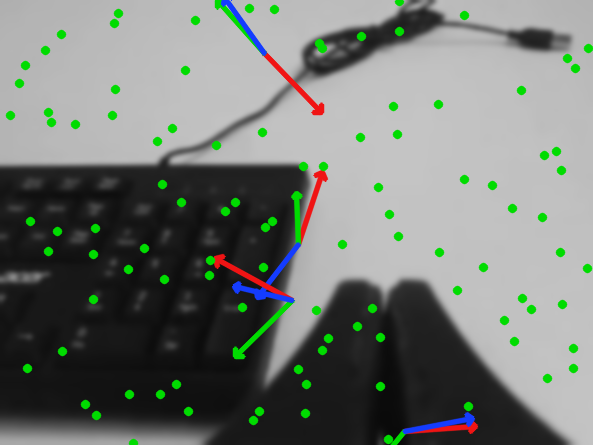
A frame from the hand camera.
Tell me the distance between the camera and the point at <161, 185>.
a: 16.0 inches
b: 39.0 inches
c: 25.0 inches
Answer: a
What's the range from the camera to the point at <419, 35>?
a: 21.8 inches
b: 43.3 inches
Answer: a
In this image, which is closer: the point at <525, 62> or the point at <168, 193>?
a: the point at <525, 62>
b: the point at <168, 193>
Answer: b
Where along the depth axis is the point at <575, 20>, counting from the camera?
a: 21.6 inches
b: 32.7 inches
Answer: a
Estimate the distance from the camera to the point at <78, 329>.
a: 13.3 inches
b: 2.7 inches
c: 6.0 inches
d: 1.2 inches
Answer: a
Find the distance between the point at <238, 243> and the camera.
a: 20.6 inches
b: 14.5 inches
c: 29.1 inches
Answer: b
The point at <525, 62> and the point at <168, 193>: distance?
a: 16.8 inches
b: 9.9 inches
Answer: b
